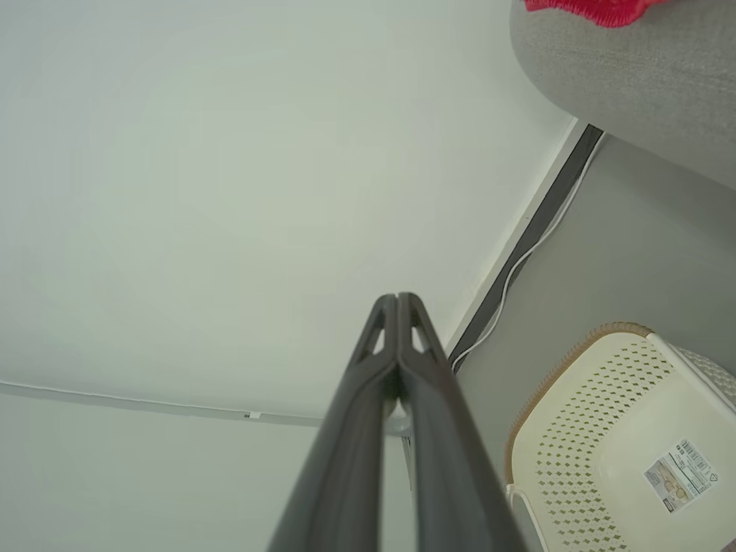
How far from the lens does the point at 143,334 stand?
30.20 inches

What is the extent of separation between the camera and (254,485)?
75.0 cm

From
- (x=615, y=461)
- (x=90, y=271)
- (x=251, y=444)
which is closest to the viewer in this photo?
(x=615, y=461)

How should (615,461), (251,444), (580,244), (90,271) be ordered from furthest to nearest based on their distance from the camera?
(251,444), (90,271), (580,244), (615,461)

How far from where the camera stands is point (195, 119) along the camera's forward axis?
545 millimetres

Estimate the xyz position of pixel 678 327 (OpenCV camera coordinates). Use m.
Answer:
(0.359, 0.060, 0.415)

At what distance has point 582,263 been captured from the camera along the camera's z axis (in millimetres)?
569

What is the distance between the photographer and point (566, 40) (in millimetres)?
261

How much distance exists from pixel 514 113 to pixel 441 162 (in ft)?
0.436

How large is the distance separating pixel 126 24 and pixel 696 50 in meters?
0.585

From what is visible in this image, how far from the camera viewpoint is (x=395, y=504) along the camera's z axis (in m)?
0.789

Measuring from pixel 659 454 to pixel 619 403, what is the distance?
6.5 cm

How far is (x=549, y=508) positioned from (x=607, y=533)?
0.070 m

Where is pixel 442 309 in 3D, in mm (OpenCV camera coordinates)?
(162, 72, 810)

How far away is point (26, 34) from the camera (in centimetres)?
46.1

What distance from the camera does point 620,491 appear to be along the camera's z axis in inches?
17.39

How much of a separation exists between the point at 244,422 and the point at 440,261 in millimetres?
557

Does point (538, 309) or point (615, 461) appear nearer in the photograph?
point (615, 461)

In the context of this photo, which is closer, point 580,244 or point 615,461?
point 615,461

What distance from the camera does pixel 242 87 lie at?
52.7 cm

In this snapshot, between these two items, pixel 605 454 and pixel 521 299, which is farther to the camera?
pixel 521 299

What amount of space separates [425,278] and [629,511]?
473 mm

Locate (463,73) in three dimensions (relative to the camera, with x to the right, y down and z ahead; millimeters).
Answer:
(139, -293, 540)
